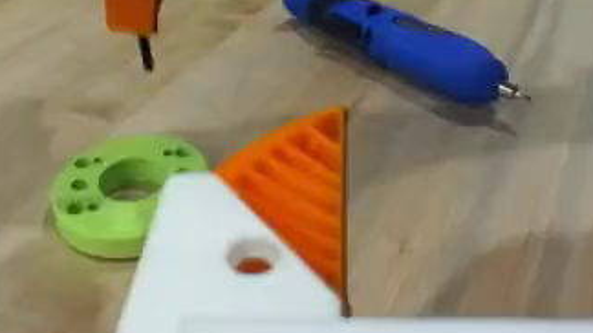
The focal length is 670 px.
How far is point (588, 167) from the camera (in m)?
0.44
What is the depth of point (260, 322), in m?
0.10
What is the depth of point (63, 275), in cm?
34.7
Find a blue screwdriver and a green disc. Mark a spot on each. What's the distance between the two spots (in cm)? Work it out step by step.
Blue screwdriver: pixel (432, 55), depth ≈ 47.8 cm
Green disc: pixel (107, 187), depth ≈ 38.8 cm
Difference across the image ≈ 21.8 cm
Depth difference = 47.8 - 38.8 = 9.0 cm
Distance = √(difference across the image² + depth difference²) = √(21.8² + 9.0²) = 23.6 cm
